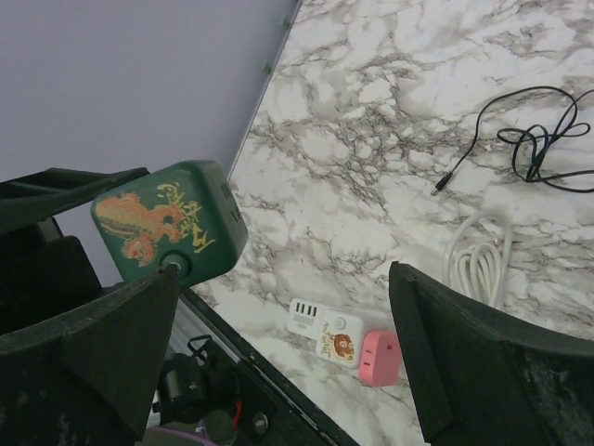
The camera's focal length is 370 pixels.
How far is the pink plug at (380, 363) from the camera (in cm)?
39.0
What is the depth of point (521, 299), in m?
0.38
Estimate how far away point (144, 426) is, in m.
0.12
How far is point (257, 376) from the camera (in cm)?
58.5
